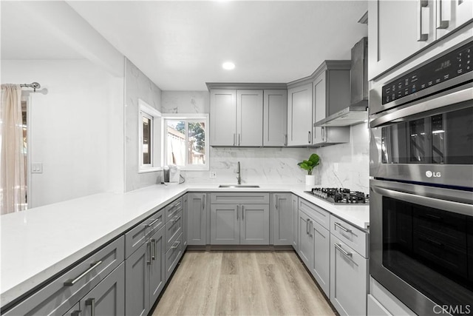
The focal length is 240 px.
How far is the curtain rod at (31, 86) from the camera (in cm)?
261.9
